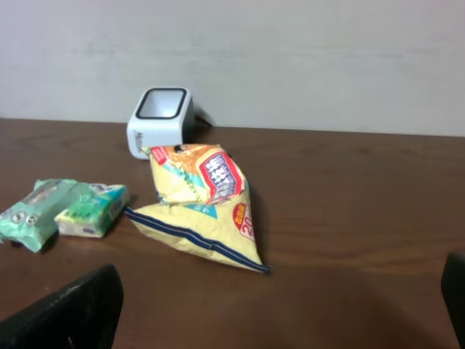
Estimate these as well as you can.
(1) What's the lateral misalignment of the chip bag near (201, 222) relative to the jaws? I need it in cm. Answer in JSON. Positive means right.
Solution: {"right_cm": -6.6}
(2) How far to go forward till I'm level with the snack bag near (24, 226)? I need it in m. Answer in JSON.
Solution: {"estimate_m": 0.198}
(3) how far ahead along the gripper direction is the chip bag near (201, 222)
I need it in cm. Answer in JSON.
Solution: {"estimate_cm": 16.2}
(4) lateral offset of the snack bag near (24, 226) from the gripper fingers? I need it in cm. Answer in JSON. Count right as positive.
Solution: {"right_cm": -26.2}
